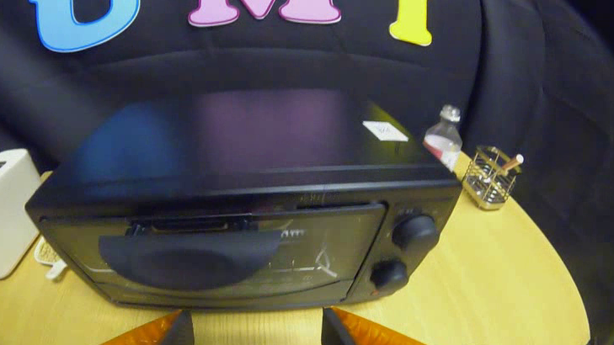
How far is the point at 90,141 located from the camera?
7.69 inches

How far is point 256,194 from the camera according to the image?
0.139m

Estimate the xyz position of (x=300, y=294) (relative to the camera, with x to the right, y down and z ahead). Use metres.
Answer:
(-0.002, 0.119, 0.216)

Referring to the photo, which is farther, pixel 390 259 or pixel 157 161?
pixel 390 259

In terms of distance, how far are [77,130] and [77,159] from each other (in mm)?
593

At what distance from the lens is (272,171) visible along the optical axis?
157mm

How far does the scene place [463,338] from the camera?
0.216 meters

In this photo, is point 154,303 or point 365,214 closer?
point 365,214

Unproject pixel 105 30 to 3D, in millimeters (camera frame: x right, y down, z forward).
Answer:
(-451, -430, 452)

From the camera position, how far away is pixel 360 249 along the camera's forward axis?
0.181m

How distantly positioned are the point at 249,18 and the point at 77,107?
20.32 inches

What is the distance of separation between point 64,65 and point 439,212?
2.699 feet

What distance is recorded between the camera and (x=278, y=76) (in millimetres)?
673

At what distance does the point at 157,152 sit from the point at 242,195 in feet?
0.280

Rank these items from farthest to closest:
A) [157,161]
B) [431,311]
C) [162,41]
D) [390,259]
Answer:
[162,41] → [431,311] → [390,259] → [157,161]

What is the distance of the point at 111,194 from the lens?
129mm

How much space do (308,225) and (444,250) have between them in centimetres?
28.1

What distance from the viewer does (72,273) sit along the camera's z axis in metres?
0.237

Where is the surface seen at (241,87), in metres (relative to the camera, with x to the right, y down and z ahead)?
(-0.156, -0.251, 0.660)

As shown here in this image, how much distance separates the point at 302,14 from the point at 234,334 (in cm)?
74.5

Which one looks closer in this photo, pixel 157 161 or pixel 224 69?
pixel 157 161

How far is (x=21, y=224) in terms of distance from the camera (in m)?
0.256

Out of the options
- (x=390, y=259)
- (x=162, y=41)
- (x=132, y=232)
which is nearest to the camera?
(x=132, y=232)
